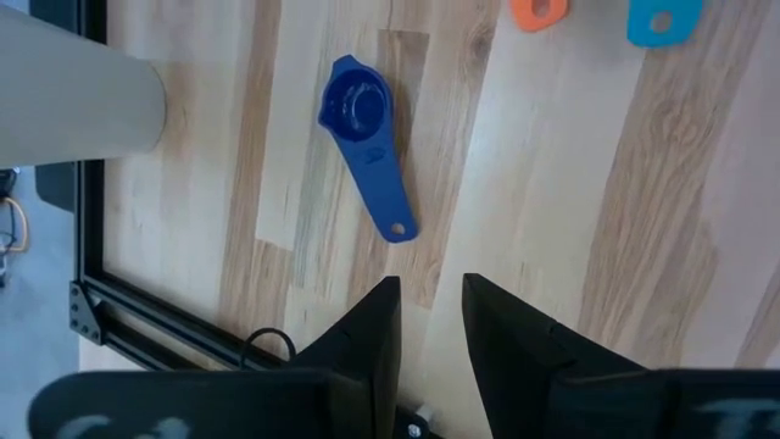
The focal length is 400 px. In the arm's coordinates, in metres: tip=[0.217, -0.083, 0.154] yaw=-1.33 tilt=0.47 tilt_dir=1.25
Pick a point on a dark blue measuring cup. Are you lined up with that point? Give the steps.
Dark blue measuring cup: at (356, 111)
Going straight down, the gripper lands at: (509, 227)
Offset right in the image: about -0.110 m
Offset up in the image: about 0.082 m
Image right, in the arm's axes = (cos(yaw), sin(yaw)) = (cos(-1.33), sin(-1.33)) = (0.238, -0.971)
Image up, in the arm's axes = (-sin(yaw), cos(yaw)) = (0.971, 0.238)
Move = offset right * image right + offset up * image up = -0.110 * (0.238, -0.971) + 0.082 * (0.971, 0.238) = (0.053, 0.126) m
New position = tip + move = (0.217, -0.083) + (0.053, 0.126) = (0.270, 0.043) m
Length of the move = sqrt(0.053^2 + 0.126^2) = 0.137 m
Lined up (within 0.02 m)? 0.137 >= 0.02, so no
